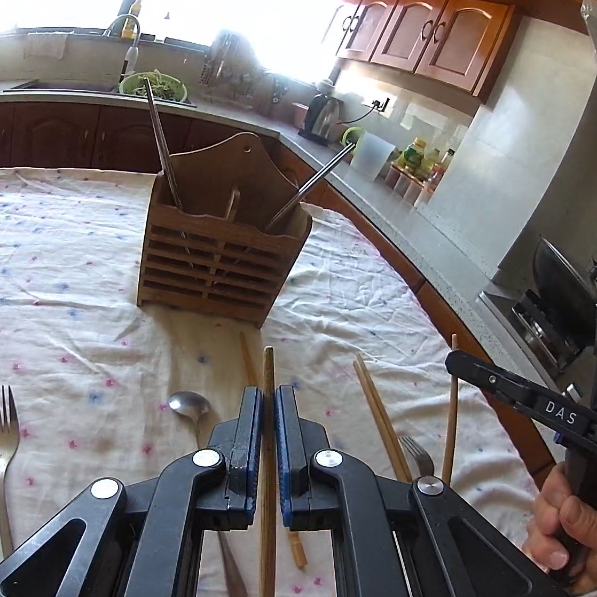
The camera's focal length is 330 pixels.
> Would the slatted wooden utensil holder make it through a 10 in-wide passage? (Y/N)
Y
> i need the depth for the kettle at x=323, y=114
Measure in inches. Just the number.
49.3
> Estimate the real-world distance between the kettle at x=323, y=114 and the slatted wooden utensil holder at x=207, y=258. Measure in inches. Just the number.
50.8
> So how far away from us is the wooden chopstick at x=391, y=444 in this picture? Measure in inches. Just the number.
12.0
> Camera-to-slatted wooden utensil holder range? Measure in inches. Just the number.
12.0
